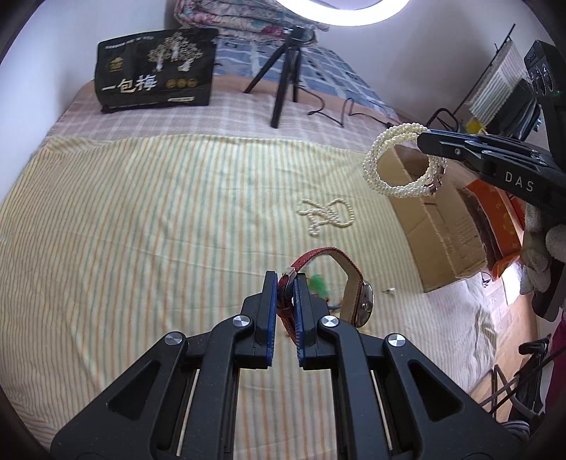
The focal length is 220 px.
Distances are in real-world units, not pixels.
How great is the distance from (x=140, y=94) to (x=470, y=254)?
69.0cm

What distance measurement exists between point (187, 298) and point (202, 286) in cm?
2.0

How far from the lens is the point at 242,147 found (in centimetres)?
30.8

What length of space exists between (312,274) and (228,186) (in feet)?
0.484

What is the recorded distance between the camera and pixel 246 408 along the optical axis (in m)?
0.145

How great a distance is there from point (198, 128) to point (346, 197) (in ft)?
0.838

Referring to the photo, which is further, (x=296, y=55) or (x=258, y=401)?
(x=296, y=55)

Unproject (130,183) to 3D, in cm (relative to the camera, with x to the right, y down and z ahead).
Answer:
(-19.3, -5.0, 22.2)

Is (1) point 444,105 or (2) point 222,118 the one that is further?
(1) point 444,105

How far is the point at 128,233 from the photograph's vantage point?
0.193 m

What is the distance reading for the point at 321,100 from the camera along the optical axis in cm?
48.7

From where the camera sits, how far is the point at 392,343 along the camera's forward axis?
0.061 meters

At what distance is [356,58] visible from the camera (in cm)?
126.0

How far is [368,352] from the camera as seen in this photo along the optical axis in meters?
0.065

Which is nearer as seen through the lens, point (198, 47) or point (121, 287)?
point (121, 287)

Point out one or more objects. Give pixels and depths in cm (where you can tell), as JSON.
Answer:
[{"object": "small earring", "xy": [389, 290], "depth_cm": 25.1}, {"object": "striped sheet", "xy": [159, 230], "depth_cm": 20.7}, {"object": "pearl necklace", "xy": [327, 214]}, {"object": "bracelet", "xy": [396, 163]}, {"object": "ring light tripod", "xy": [287, 71]}, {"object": "wristwatch", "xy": [364, 301], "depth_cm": 13.2}]

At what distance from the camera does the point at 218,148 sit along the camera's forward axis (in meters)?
0.294

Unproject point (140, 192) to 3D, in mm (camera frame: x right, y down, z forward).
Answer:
(-173, -38, 222)
